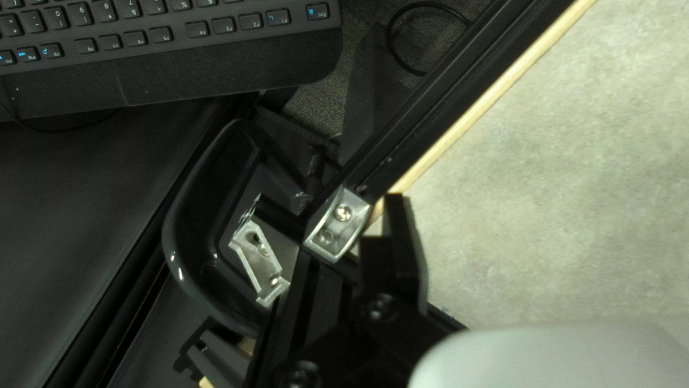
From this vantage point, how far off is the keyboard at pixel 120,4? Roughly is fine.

Approx. 38 centimeters

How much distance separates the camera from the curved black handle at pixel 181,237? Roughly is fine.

Approx. 27 centimeters

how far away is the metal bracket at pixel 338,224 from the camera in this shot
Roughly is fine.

Approx. 26 centimeters

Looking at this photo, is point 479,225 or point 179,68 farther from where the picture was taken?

Point 179,68

